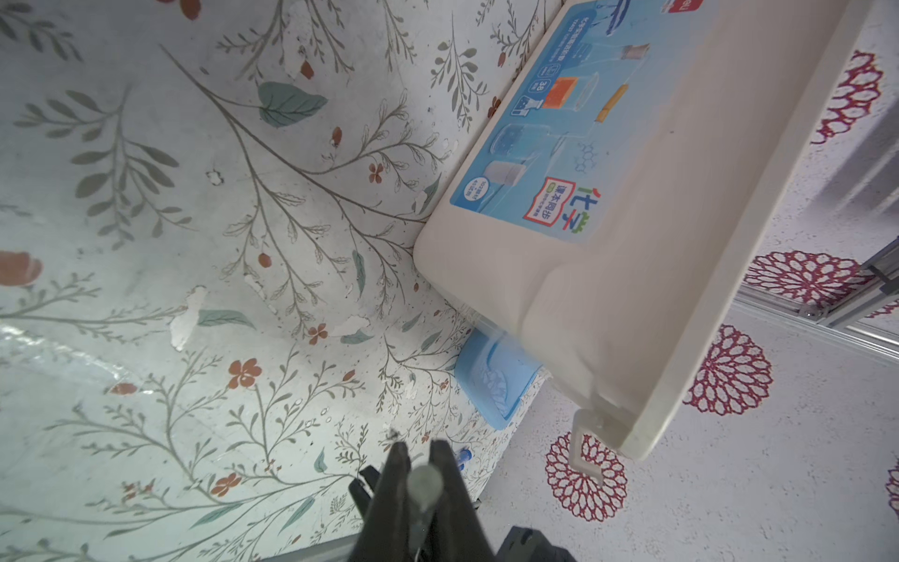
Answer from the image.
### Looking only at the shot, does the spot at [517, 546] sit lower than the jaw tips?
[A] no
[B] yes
B

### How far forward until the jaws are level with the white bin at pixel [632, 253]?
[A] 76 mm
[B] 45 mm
A

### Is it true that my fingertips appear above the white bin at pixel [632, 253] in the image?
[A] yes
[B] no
B

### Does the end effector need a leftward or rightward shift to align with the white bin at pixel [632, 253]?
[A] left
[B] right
B

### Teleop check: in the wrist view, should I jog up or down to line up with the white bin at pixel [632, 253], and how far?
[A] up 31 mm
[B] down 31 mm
A

